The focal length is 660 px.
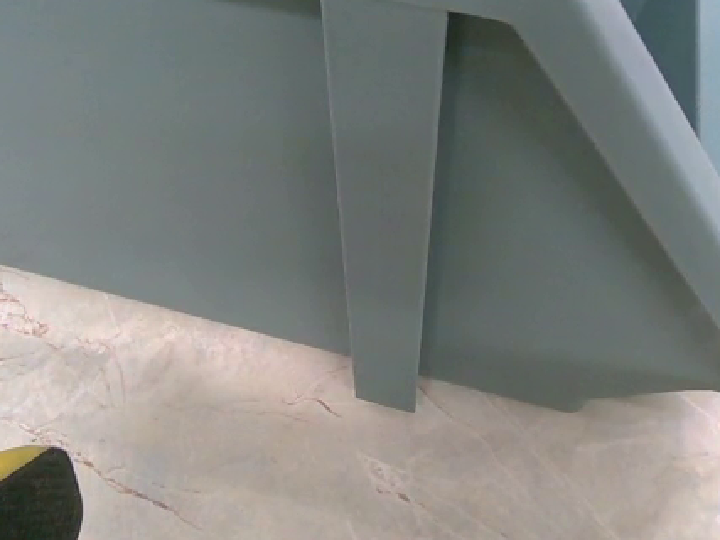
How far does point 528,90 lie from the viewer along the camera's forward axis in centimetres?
7.6

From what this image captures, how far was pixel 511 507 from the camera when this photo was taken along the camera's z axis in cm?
14.4

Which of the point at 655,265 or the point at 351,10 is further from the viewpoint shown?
the point at 655,265

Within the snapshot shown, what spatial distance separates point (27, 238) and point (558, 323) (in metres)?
0.125

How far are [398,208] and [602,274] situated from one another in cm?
3.4

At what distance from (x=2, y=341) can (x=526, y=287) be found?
0.134 meters

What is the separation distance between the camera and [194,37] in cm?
9.0

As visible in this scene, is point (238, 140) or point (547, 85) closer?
point (547, 85)

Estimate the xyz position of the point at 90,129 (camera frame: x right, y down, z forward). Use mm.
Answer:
(-47, -25, 116)

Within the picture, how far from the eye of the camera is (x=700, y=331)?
4.13 inches

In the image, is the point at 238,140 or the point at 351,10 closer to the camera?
the point at 351,10

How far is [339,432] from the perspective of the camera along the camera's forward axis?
15.5cm

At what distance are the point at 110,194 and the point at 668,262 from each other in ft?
0.336

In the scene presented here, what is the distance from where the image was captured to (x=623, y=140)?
0.072m

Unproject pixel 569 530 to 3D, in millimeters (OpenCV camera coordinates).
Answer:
(44, 55, 141)

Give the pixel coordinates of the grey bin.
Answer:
(203, 130)

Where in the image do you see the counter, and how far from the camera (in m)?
[203,451], 0.154 m

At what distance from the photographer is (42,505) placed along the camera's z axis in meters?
0.089

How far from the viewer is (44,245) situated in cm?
16.3
